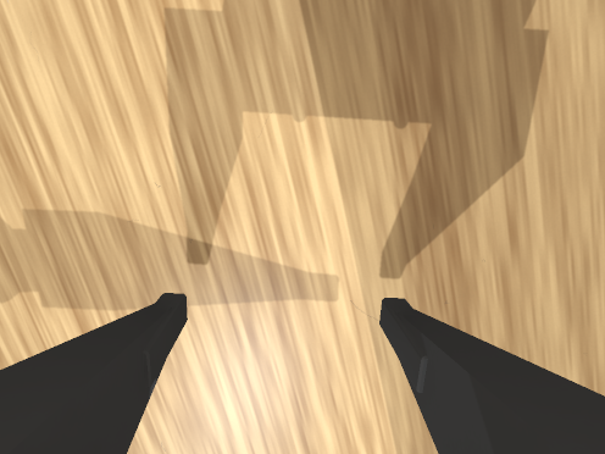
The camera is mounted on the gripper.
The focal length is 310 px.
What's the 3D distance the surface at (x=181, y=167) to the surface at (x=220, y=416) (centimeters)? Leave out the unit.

11.0

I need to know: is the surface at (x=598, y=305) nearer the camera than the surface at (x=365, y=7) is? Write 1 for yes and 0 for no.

0

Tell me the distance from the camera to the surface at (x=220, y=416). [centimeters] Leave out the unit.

13.5

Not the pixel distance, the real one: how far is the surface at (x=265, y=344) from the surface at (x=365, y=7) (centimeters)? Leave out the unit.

12.9

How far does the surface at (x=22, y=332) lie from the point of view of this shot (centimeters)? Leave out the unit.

12.5

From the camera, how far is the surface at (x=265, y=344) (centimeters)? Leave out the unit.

12.8

